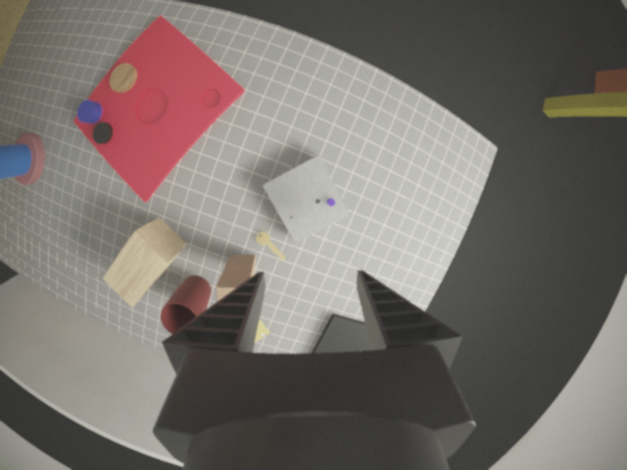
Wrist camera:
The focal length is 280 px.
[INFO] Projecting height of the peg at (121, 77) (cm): 0.9
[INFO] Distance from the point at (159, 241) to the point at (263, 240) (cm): 14.2
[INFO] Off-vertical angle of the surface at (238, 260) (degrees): 0
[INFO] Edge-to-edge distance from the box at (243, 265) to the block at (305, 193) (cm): 6.0
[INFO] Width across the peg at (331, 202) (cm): 1.0
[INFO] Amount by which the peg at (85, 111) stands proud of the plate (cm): 2.3
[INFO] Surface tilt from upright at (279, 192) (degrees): 90
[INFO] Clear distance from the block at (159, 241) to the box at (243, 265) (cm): 6.7
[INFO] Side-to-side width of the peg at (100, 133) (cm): 3.3
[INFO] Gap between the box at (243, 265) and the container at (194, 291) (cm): 4.4
